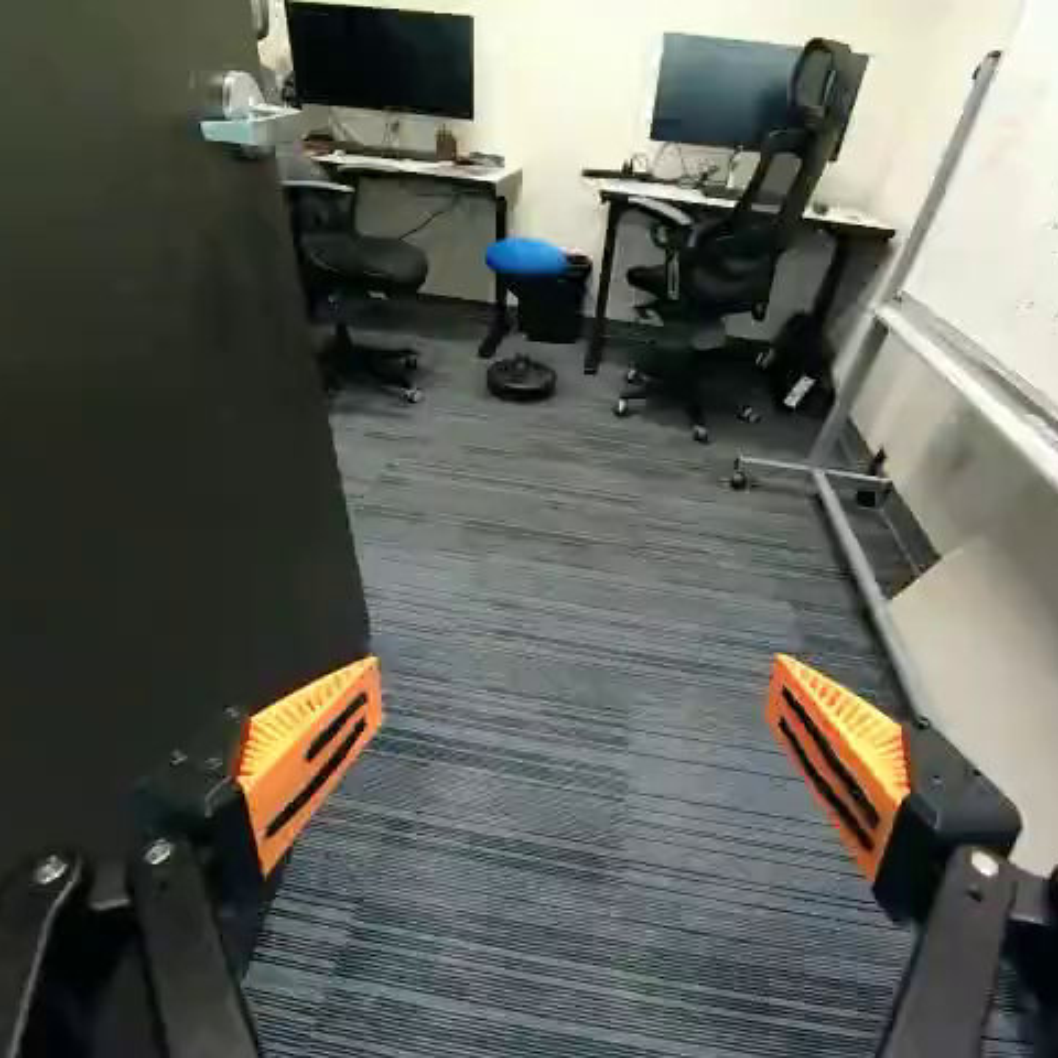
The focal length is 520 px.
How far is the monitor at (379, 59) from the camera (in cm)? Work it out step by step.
Real size: about 79.3 cm
Edge pixels: (292, 51), (472, 68)
Size in the image = sqrt((472 - 292)^2 + (68 - 51)^2) = 181 px
Depth = focal length * real size / size in the image = 520 * 79.3 / 181 = 227.8 cm
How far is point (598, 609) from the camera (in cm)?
143.5
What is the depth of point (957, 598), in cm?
125.5
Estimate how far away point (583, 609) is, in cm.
142.9
